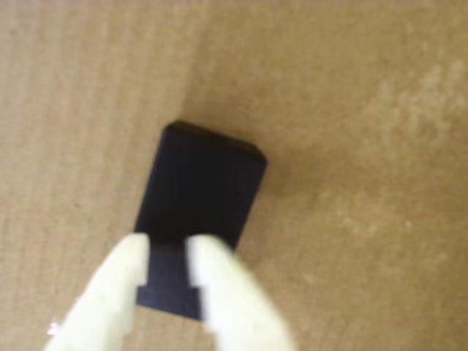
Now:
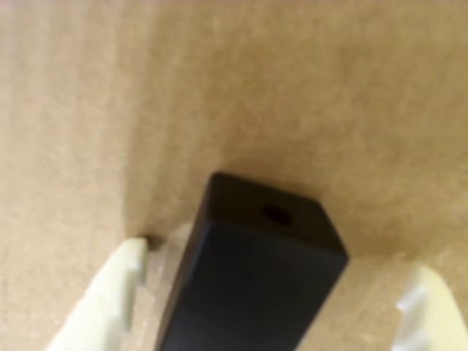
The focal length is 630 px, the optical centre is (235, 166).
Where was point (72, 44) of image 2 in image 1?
[79, 22]
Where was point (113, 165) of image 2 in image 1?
[101, 114]
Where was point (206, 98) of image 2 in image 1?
[170, 61]
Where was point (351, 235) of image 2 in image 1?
[283, 177]
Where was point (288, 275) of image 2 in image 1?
[231, 167]
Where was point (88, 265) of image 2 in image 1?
[75, 204]
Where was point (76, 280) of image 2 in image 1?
[64, 220]
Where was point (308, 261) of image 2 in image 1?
[245, 155]
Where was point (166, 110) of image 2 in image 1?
[141, 70]
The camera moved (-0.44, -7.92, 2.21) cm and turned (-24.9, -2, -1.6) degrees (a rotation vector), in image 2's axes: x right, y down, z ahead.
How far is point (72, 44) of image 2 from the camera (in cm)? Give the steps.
In image 1: (79, 22)
Lens distortion: small
Corrected for the turn = (79, 22) rotated by (24.9, 2, 1.6) degrees = (78, -325)
Disparity in y = -325 - 44 = -369 px
Pixels from centre = -325 - 166 = -491 px
Depth = (focal length * move down - pixels from centre * move ahead) / disparity = (630 * (-7.92) - (-491) * 2.21) / (-369) = (-4989.6 - (-1085.11)) / (-369) = -3904.49 / (-369) = 10.6 cm
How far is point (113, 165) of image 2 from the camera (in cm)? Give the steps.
In image 1: (101, 114)
Lens distortion: small
Corrected for the turn = (101, 114) rotated by (24.9, 2, 1.6) degrees = (112, -195)
Disparity in y = -195 - 165 = -360 px
Pixels from centre = -195 - 166 = -361 px
Depth = (focal length * move down - pixels from centre * move ahead) / disparity = (630 * (-7.92) - (-361) * 2.21) / (-360) = (-4989.6 - (-797.81)) / (-360) = -4191.79 / (-360) = 11.6 cm
